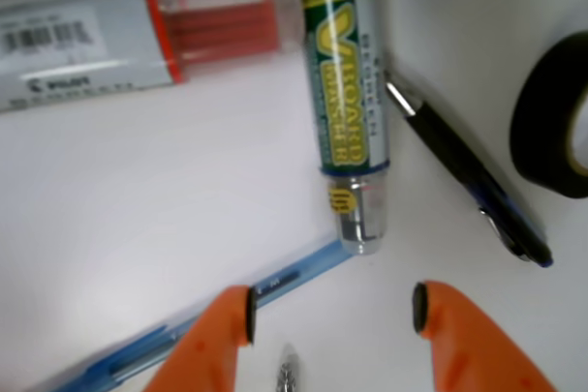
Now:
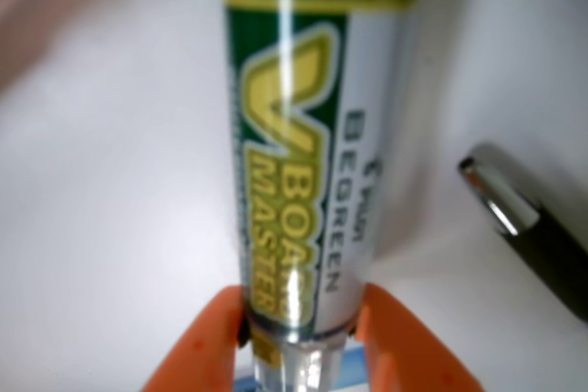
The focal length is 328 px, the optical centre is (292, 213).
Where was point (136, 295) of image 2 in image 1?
[187, 200]
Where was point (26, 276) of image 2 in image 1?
[105, 186]
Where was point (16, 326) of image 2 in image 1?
[78, 245]
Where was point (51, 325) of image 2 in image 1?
[111, 240]
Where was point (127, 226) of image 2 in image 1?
[192, 135]
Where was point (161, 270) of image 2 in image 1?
[209, 174]
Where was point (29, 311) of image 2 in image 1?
[96, 225]
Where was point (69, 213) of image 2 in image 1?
[154, 126]
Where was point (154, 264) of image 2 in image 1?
[205, 169]
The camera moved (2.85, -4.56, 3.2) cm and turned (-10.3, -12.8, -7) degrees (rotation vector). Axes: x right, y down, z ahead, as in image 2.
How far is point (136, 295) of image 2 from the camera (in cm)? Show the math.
In image 1: (187, 200)
Lens distortion: small
Without the rotation = (187, 200) rotated by (10.3, 12.8, 7) degrees = (268, 133)
Parallax in y = 133 - 295 = -162 px
Pixels from centre = 133 - 213 = -80 px
Depth = (focal length × move down - pixels from centre × move ahead) / parallax = (328 × (-4.56) - (-80) × 3.2) / (-162) = (-1495.68 - (-256)) / (-162) = -1239.68 / (-162) = 7.7 cm
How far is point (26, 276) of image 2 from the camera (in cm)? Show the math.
In image 1: (105, 186)
Lens distortion: small
Without the rotation = (105, 186) rotated by (10.3, 12.8, 7) degrees = (195, 113)
Parallax in x = 195 - 26 = 169 px
Pixels from centre = 195 - 292 = -97 px
Depth = (focal length × move right - pixels from centre × move ahead) / parallax = (328 × 2.85 - (-97) × 3.2) / 169 = (934.8 - (-310.4)) / 169 = 1245.2 / 169 = 7.4 cm
